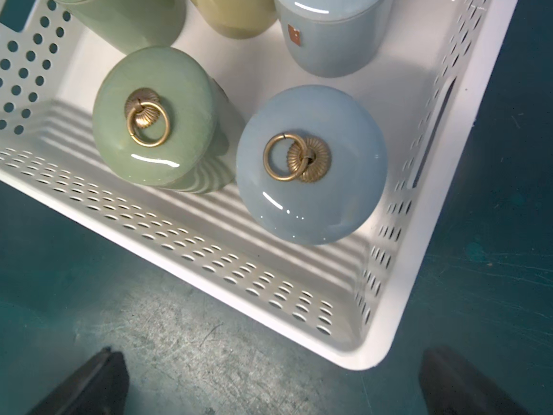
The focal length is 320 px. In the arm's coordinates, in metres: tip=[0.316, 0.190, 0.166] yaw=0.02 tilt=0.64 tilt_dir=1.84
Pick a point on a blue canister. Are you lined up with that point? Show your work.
Blue canister: at (310, 164)
Where the gripper would land if it went straight down: (296, 314)
Offset right in the image ≈ 0.010 m
Offset up in the image ≈ 0.073 m
Image right, in the arm's axes = (cos(yaw), sin(yaw)) = (cos(0.02), sin(0.02)) = (1.000, 0.020)
Image up, in the arm's axes = (-sin(yaw), cos(yaw)) = (-0.020, 1.000)
Move = offset right × image right + offset up × image up = 0.010 × (1.000, 0.020) + 0.073 × (-0.020, 1.000) = (0.009, 0.073) m
New position = tip + move = (0.316, 0.190) + (0.009, 0.073) = (0.325, 0.263) m
Length of the move = √(0.009² + 0.073²) = 0.074 m
Lined up (within 0.02 m)? 0.074 ≥ 0.02, so no
